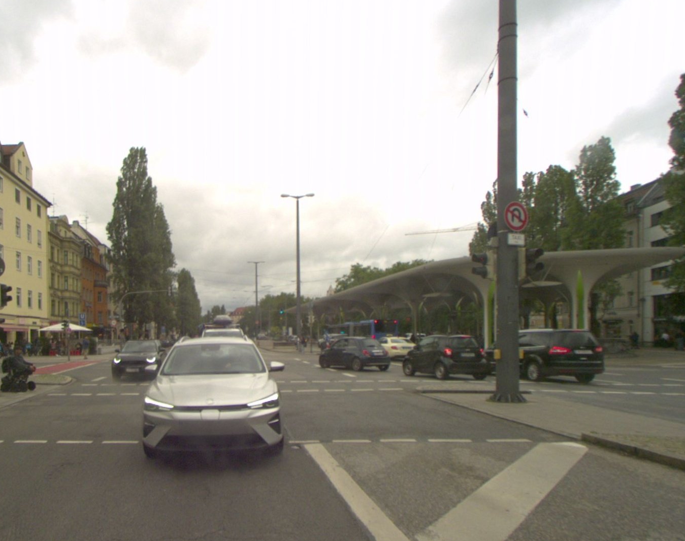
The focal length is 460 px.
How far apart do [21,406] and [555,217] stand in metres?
74.5

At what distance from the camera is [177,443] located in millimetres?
4556

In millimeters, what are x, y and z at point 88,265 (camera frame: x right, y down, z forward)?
(-38928, -1378, 64559)

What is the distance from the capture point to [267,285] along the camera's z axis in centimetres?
3632

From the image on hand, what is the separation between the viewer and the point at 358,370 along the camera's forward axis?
1993cm

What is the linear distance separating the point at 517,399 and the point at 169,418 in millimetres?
8885

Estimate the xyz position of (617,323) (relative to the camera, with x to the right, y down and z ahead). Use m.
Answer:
(33.89, 7.55, 70.50)

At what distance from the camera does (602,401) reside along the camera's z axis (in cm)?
1225

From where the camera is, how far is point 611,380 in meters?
16.1

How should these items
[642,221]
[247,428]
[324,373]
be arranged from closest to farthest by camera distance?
[247,428], [324,373], [642,221]

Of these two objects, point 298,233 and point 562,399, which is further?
point 298,233

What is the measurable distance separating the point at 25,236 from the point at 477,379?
4575cm

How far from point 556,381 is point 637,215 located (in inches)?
2342

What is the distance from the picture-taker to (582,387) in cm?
1620

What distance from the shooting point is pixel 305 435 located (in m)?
7.30

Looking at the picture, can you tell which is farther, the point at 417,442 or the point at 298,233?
the point at 298,233

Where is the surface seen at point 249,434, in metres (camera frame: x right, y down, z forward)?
(-1.01, 1.76, 4.74)

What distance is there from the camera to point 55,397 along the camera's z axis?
11.4m

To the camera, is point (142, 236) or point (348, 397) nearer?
point (348, 397)

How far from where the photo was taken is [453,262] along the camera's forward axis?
3433cm

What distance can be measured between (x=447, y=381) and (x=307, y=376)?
495cm

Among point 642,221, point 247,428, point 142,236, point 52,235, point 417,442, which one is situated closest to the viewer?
point 247,428

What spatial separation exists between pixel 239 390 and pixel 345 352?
15.3 m
